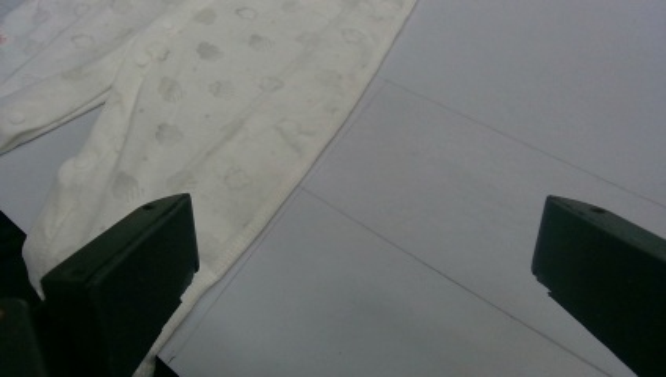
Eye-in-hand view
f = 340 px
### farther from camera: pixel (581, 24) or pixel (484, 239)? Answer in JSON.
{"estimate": "pixel (581, 24)"}

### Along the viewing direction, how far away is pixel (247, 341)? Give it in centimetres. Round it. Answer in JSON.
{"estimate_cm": 16}

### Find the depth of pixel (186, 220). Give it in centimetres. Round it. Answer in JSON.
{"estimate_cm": 9}

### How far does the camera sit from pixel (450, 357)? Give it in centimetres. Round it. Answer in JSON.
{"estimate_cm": 15}

